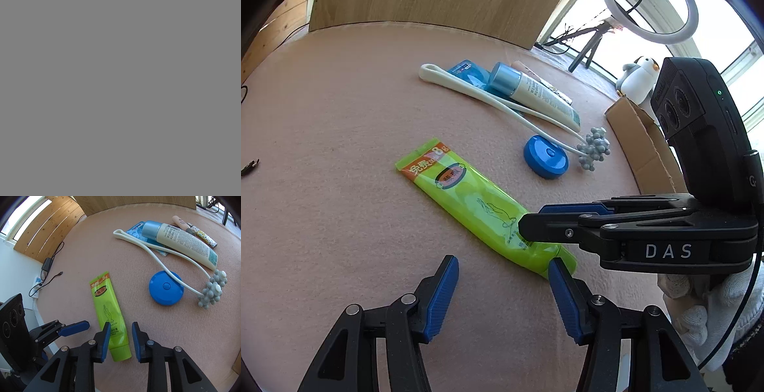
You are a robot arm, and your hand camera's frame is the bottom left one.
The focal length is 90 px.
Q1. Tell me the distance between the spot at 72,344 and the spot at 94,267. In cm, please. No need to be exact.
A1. Approximately 18 centimetres.

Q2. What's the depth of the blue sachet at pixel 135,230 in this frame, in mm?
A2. 158 millimetres.

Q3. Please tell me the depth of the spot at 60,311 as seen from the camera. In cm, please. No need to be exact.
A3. It's 22 centimetres away.

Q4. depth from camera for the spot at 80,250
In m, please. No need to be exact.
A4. 0.24 metres from the camera.

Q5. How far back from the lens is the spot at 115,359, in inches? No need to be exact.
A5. That's 4 inches.

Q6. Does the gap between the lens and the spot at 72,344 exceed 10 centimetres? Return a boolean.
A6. true

